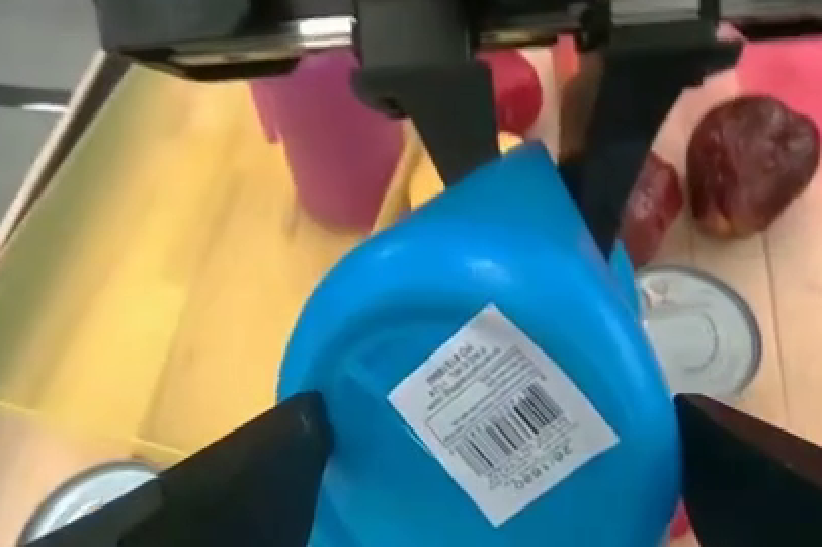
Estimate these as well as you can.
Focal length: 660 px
Prompt: The red fruit at [656, 201] is not as close as the purple bottle at [343, 140] to which side edge of the photo, right or left?
A. left
B. right
Response: A

Prompt: From the camera's view, to sweep the red fruit at [656, 201] away from the gripper, do you sweep to the right?
A. no
B. yes
Response: B

